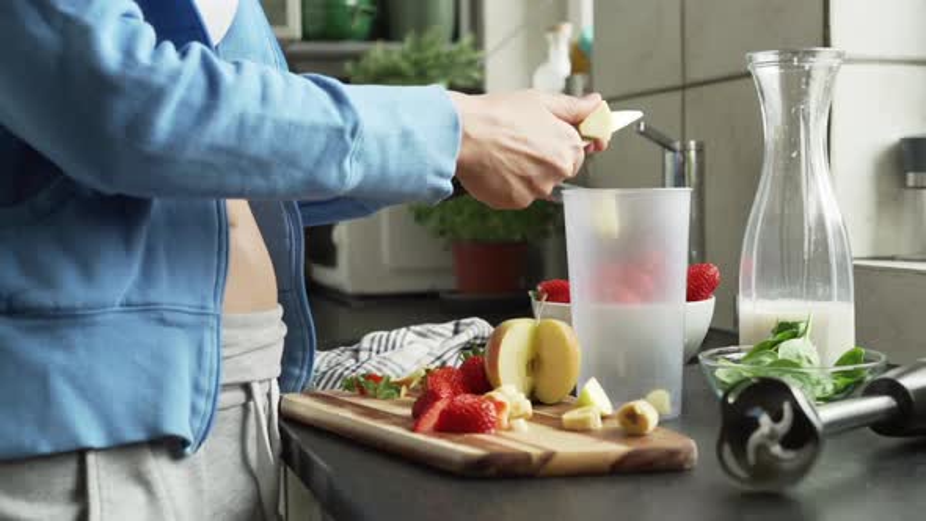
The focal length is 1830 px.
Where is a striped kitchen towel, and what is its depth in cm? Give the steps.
Location: (399, 350)
Endpoints: (314, 372), (492, 328)
Span in pixels = √((492 - 314)² + (372 - 328)²) = 183 px
Actual span ≈ 18.7 cm
Depth = focal length · actual span / span in pixels = 1830 · 18.7 / 183 = 187.0 cm
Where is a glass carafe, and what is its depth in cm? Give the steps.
Location: (798, 209)
Endpoints: (791, 52), (826, 363)
Span in pixels = √((826 - 791)² + (363 - 52)²) = 313 px
Actual span ≈ 26.6 cm
Depth = focal length · actual span / span in pixels = 1830 · 26.6 / 313 = 155.5 cm
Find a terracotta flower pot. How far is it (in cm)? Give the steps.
Location: (490, 267)
Endpoints: (454, 267), (524, 265)
Span in pixels = √((524 - 454)² + (267 - 265)²) = 70 px
Actual span ≈ 10.8 cm
Depth = focal length · actual span / span in pixels = 1830 · 10.8 / 70 = 282.3 cm
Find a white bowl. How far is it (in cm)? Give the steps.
Location: (691, 320)
Endpoints: (531, 306), (710, 325)
Span in pixels = √((710 - 531)² + (325 - 306)²) = 180 px
Actual span ≈ 16.0 cm
Depth = focal length · actual span / span in pixels = 1830 · 16.0 / 180 = 162.7 cm
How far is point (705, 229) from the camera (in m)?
2.19
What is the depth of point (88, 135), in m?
1.20
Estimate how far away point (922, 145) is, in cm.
192.6
